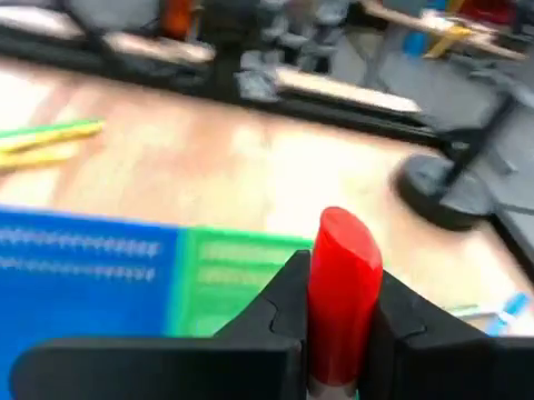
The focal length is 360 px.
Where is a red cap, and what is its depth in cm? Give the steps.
Position in the image: (345, 270)
Edges: (308, 291), (374, 304)
Size in the image = √((374 − 308)² + (304 − 291)²) = 67 px
Real size ≈ 1.3 cm
Distance = focal length × real size / size in the image = 360 × 1.3 / 67 = 7.0 cm
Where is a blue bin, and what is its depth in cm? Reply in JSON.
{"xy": [46, 276], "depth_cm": 25.1}
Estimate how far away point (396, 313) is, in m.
0.066
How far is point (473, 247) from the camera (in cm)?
42.5
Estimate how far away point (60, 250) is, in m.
0.242
